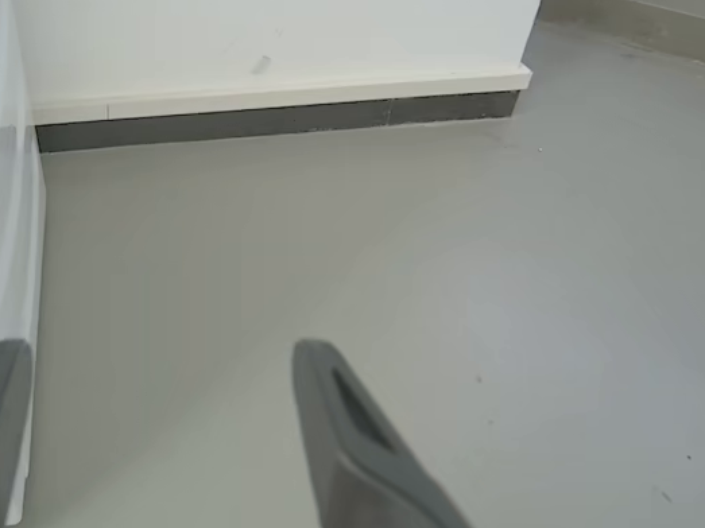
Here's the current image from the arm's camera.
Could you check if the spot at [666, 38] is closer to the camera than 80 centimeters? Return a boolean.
false

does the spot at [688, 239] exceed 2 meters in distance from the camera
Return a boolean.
false

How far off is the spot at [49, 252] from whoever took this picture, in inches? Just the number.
28.7

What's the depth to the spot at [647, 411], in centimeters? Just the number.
69.7

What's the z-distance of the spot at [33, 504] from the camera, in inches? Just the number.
19.5

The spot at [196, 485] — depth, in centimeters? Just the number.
54.4

